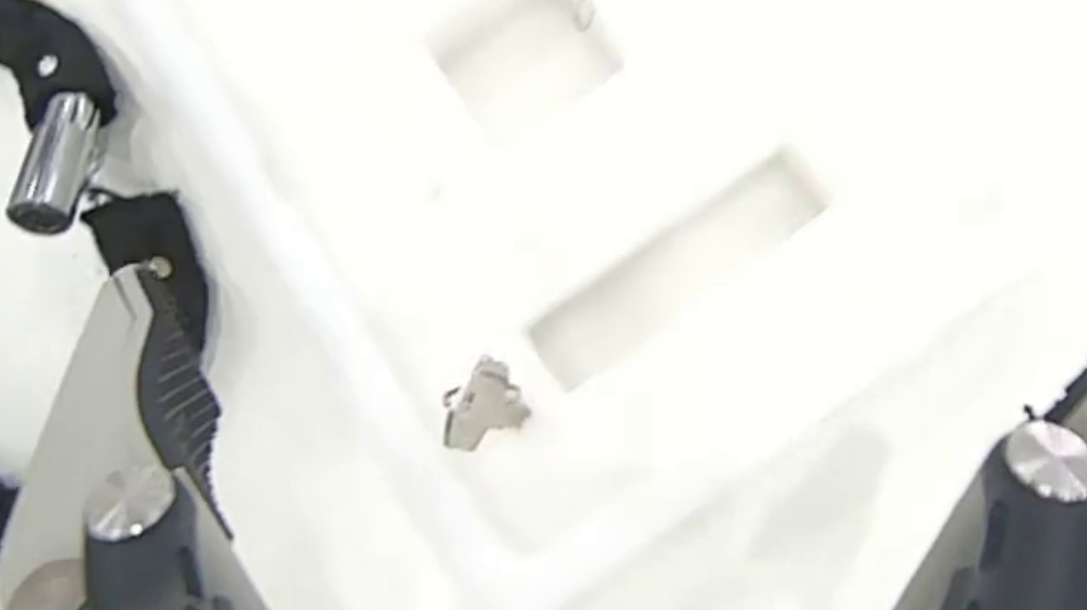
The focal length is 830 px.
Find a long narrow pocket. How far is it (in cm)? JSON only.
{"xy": [675, 273], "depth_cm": 25.0}
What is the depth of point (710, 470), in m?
0.23
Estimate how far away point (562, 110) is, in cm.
26.2
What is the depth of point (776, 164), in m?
0.25
